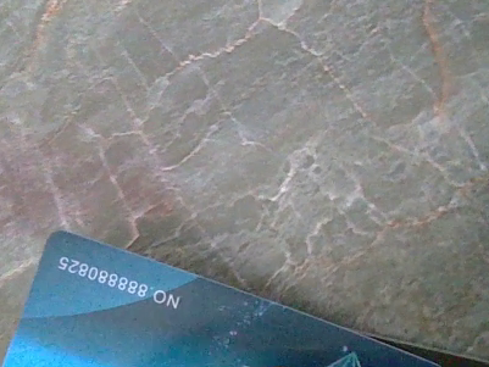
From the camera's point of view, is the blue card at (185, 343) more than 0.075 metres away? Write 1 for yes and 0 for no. 1
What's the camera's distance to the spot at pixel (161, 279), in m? It's about 0.099 metres away.
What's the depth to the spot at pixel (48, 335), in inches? Somewhere near 3.9 inches.
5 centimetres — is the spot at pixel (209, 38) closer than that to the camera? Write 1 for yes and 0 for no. 0
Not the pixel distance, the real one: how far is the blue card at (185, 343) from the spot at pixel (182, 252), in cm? Estimated: 2.5 centimetres.
